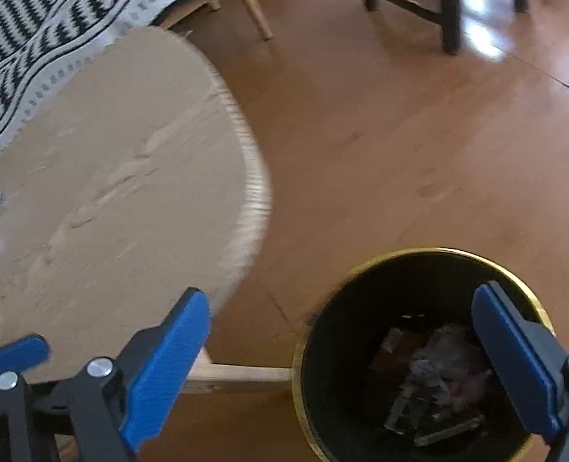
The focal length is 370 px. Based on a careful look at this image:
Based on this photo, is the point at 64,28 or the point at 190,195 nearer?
the point at 190,195

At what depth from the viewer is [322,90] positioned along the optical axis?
0.891 m

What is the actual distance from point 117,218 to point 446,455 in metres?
0.463

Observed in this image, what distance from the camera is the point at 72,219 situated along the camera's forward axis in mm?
282

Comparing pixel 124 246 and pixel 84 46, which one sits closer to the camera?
pixel 124 246

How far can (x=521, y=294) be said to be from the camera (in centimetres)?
27.7

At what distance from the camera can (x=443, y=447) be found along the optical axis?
40.0cm

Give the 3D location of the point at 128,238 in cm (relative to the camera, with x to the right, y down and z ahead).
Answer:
(-10.7, 0.7, 23.6)

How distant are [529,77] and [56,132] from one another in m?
0.929

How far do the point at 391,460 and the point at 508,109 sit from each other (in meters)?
0.698

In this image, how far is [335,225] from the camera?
692 mm

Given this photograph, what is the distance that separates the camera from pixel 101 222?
25.8 cm

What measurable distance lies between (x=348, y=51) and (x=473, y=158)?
1.694 ft

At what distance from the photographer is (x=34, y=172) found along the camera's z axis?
377 millimetres

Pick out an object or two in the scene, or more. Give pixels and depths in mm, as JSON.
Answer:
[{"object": "light wooden table", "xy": [120, 184], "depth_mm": 270}, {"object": "wooden floor", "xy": [521, 160], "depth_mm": 583}]

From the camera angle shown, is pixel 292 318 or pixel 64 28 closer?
pixel 292 318

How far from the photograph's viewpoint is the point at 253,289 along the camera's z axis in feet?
2.301

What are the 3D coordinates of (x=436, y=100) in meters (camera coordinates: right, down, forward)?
(0.334, -0.288, 0.730)
